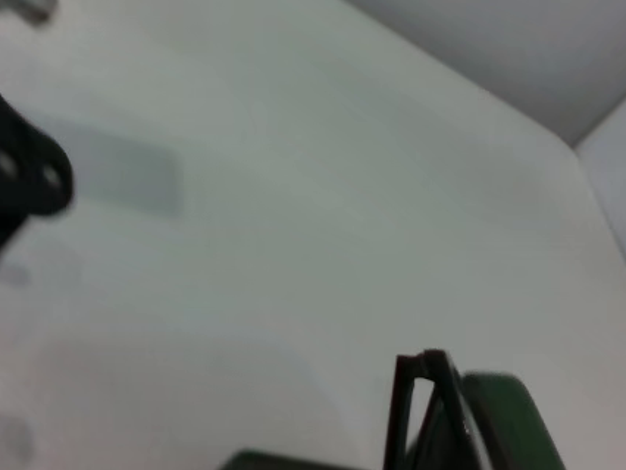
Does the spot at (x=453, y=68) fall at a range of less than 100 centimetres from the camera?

Yes

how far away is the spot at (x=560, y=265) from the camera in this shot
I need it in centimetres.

Relative to the camera, the spot at (x=560, y=265) sits at a depth of 61.0 centimetres.

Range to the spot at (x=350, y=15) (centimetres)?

The distance from the camera to the spot at (x=350, y=15) is 66.7 centimetres.

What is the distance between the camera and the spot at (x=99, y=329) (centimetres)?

In camera coordinates, the spot at (x=99, y=329) has a depth of 30.8 centimetres.

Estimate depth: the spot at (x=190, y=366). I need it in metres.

The distance between the lens and the spot at (x=190, y=366) is 0.323 metres.

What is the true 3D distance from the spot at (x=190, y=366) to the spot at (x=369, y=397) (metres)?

The vector from the spot at (x=190, y=366) to the spot at (x=369, y=397) has a length of 0.090 metres.

